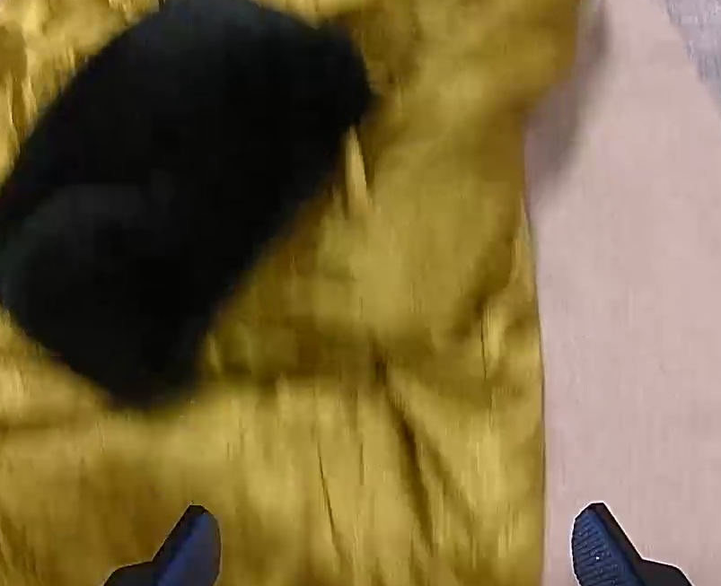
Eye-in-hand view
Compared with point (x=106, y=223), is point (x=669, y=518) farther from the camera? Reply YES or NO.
NO
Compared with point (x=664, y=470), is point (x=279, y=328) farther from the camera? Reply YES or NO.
YES
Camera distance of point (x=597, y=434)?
Roughly 14.9 cm from the viewpoint.
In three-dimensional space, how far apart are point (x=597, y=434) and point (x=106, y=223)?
approx 16.9 cm
